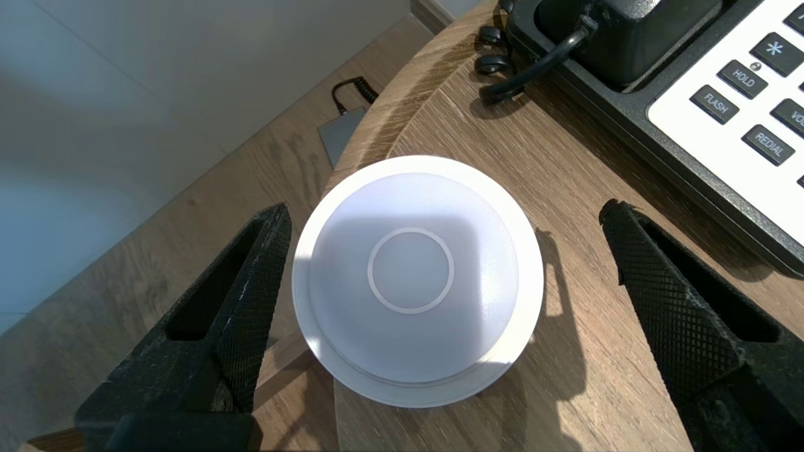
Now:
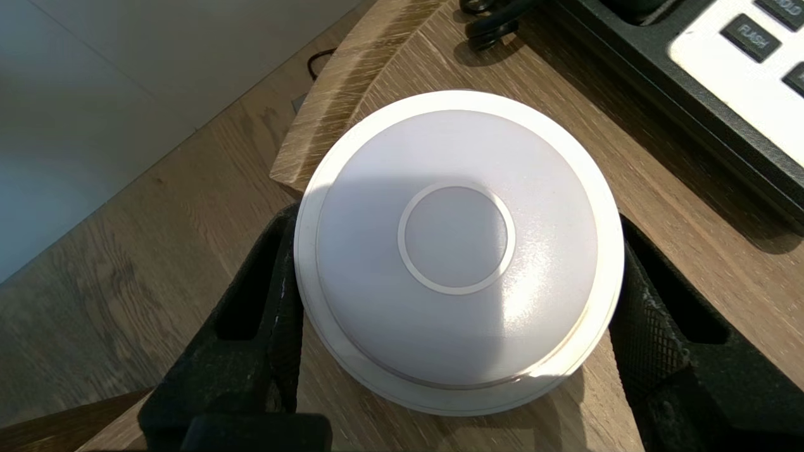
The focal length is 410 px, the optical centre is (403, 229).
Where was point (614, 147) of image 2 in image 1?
[608, 188]
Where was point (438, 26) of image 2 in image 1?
[456, 84]
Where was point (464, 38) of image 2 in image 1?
[478, 96]
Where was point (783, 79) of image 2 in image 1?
[742, 138]
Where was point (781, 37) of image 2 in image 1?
[739, 104]
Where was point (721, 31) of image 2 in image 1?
[690, 98]
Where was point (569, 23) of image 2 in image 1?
[566, 87]
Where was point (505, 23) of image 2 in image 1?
[512, 89]
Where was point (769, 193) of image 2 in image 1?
[735, 231]
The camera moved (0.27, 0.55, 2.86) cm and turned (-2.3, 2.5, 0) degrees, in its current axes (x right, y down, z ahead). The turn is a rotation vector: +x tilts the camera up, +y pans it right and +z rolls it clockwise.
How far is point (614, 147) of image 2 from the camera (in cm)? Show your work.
Match in image 1: (608, 188)
Lens distortion: small
Without the rotation = (608, 188) rotated by (2.3, -2.5, 0) degrees = (587, 172)
Disparity in x = 587 - 614 = -27 px
Pixels from centre = 587 - 403 = 184 px
Depth = (focal length * move right - pixels from centre * move ahead) / disparity = (410 * 0.27 - 184 * 2.86) / (-27) = (110.7 - 526.24) / (-27) = -415.54 / (-27) = 15.4 cm
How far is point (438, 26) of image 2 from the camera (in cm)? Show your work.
Match in image 1: (456, 84)
Lens distortion: small
Without the rotation = (456, 84) rotated by (2.3, -2.5, 0) degrees = (439, 66)
Disparity in y = 66 - 26 = 40 px
Pixels from centre = 66 - 229 = -163 px
Depth = (focal length * move down - pixels from centre * move ahead) / disparity = (410 * 0.55 - (-163) * 2.86) / 40 = (225.5 - (-466.18)) / 40 = 691.68 / 40 = 17.3 cm
